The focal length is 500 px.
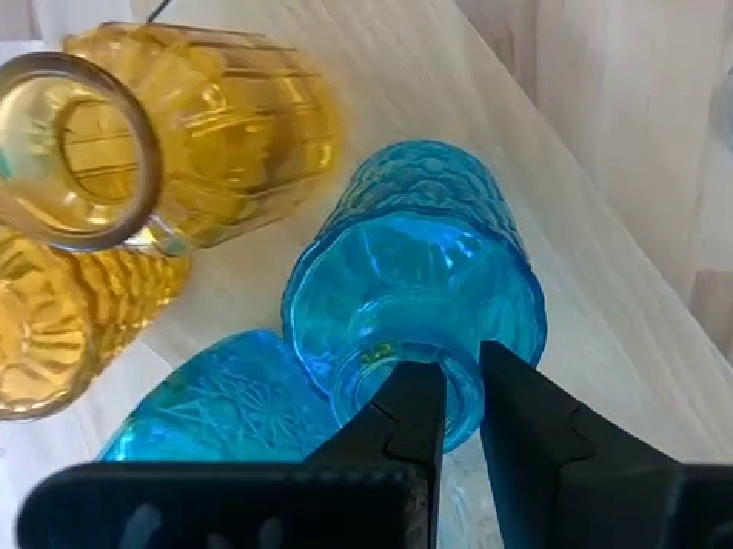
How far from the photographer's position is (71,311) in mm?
149

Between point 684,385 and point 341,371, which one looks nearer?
point 341,371

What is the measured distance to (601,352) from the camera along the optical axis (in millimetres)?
212

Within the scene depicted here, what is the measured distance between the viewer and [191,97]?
0.107 metres

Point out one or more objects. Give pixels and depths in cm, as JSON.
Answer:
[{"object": "teal vase", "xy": [418, 282], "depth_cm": 10.6}]

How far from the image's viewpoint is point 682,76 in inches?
8.33

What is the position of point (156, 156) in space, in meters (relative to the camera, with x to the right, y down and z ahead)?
(-0.038, -0.022, 0.097)

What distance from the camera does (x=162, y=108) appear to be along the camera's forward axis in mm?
100

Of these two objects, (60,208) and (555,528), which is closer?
(555,528)

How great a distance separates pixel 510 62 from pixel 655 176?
8.9 cm

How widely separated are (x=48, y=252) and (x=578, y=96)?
213 mm

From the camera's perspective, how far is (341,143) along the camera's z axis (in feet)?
0.637

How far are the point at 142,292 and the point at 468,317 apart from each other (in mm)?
127

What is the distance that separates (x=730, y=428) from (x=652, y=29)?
0.187 m

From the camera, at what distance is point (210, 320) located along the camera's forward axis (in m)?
0.233

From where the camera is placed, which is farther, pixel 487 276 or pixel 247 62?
pixel 247 62

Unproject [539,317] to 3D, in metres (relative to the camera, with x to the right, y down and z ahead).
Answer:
(0.039, 0.010, 0.109)

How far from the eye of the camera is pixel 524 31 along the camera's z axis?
0.709 ft
